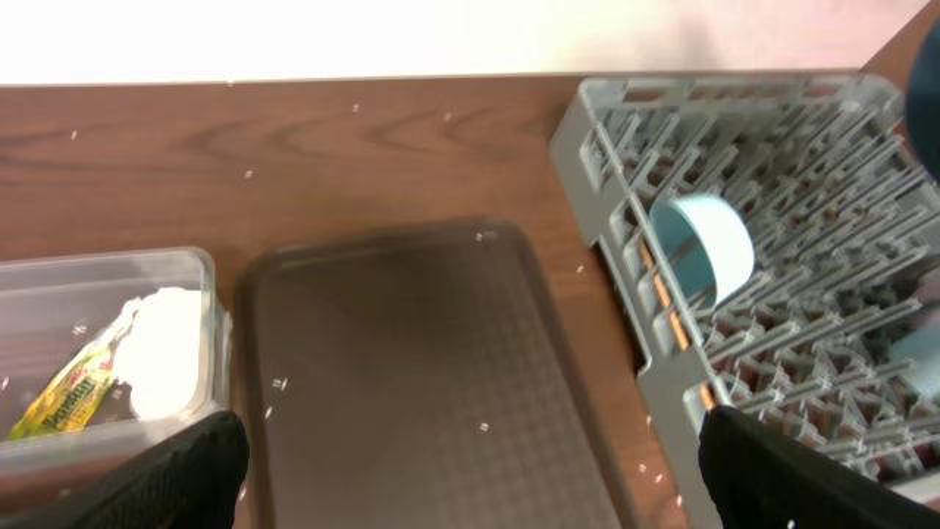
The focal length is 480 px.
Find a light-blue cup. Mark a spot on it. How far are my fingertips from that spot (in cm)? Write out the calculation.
Where the fingertips would meet: at (469, 434), depth ≈ 9.5 cm
Light-blue cup: at (699, 228), depth ≈ 41.8 cm
Forward = object depth - fingertip depth = 41.8 - 9.5 = 32.3 cm
Right of the fingertips ≈ 19.9 cm
Down from the fingertips ≈ -6.6 cm
Distance = √(forward² + right² + down²) = √(32.3² + 19.9² + (-6.6)²) = 38.5 cm
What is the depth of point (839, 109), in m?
0.685
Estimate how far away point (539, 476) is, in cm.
41.4
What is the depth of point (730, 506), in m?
0.086
